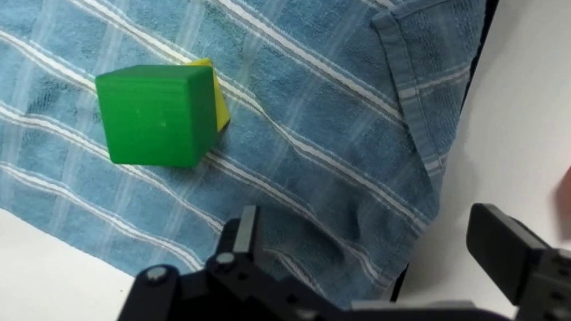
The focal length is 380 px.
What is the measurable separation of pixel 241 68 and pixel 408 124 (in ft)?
0.422

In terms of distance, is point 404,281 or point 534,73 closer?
point 534,73

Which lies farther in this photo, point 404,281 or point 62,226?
point 62,226

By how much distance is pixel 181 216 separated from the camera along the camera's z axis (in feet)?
1.123

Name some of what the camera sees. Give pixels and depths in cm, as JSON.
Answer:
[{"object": "blue striped towel", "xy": [283, 99], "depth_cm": 27.6}, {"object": "yellow block", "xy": [221, 106], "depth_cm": 28.9}, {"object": "green block", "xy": [147, 116], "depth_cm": 20.2}]

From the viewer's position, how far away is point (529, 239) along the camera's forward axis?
0.125 meters

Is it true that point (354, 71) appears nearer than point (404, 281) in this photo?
Yes

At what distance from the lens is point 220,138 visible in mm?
306

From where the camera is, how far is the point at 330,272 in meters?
0.329

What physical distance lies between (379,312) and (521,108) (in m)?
0.247

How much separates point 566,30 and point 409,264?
211 mm

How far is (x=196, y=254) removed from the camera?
353 millimetres

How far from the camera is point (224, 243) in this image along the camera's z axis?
0.409 feet

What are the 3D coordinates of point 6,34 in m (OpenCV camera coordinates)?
(-0.214, -0.097, 0.296)

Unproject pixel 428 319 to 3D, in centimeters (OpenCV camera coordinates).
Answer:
(3.2, 3.6, 8.4)

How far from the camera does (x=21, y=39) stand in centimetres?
29.6

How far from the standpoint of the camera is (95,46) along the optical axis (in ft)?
0.955

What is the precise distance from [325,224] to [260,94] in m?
0.121
